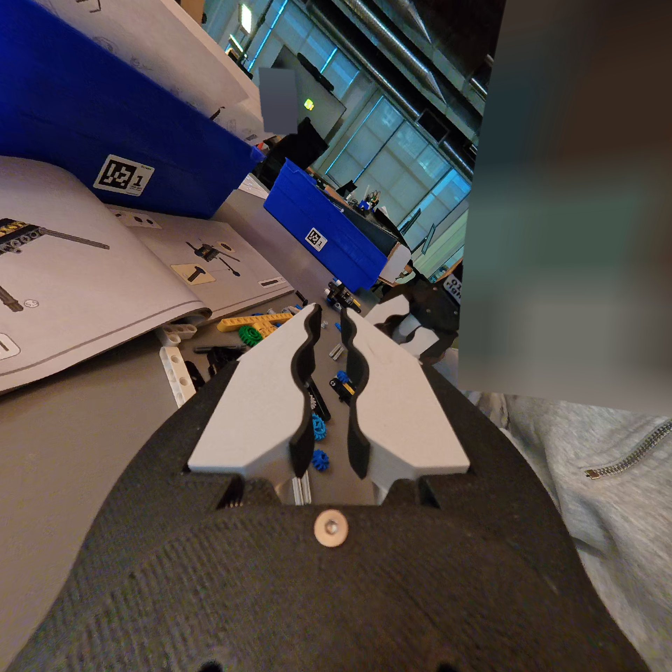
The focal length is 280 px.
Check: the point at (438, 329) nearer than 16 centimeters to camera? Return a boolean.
False
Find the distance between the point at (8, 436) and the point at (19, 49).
17.2 centimeters.
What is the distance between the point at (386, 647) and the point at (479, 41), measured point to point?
522.0 centimeters.
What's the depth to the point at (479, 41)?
340.3 centimeters.
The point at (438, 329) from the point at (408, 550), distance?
31.2 centimeters.
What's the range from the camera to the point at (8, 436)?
10.1 centimeters.
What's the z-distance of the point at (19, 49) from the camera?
12.9 centimeters.
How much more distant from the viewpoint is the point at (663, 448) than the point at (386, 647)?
16.6 centimeters.
